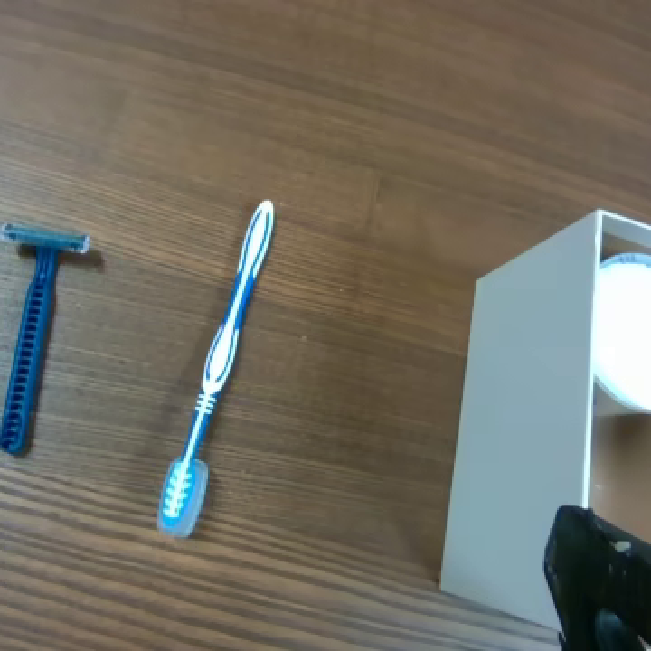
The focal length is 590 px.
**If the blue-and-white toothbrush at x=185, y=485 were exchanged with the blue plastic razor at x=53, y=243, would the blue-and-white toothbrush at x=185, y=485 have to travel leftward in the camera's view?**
Yes.

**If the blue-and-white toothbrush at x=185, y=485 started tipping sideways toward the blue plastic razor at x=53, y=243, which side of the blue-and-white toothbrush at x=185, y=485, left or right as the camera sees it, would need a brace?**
Left.

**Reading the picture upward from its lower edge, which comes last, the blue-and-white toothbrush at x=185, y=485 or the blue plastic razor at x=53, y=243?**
The blue plastic razor.

